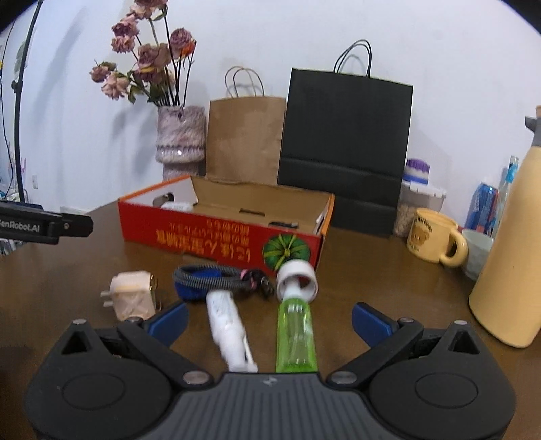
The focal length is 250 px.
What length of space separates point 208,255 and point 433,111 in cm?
59.4

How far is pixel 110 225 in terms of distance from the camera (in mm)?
430

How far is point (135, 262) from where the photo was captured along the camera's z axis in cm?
32.2

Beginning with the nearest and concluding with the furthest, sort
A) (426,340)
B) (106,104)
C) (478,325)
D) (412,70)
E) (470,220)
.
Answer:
(426,340) < (478,325) < (412,70) < (470,220) < (106,104)

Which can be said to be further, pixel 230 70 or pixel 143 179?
pixel 143 179

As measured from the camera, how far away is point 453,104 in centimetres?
42.3

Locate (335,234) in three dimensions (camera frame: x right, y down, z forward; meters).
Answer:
(0.124, -0.020, 0.481)

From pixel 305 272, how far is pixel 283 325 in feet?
0.228

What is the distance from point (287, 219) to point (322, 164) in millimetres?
135

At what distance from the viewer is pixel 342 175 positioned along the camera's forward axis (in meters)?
0.477

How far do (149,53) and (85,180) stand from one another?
2.444ft

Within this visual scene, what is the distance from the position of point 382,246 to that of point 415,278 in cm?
11.4

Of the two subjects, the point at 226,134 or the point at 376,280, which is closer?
the point at 376,280

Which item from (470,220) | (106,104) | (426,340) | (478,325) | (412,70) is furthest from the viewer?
(106,104)

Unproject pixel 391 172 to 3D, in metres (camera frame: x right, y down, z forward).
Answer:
(0.236, -0.143, 0.442)

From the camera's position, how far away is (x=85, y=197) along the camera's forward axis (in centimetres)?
88.5

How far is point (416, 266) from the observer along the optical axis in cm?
38.6

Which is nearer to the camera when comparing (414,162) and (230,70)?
(414,162)

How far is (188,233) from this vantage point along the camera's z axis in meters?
0.331

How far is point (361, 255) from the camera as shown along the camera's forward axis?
0.408 meters

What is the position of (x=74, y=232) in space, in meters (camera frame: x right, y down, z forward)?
(-0.160, -0.010, 0.158)

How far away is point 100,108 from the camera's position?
69.2 cm

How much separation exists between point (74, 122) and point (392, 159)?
1.206m
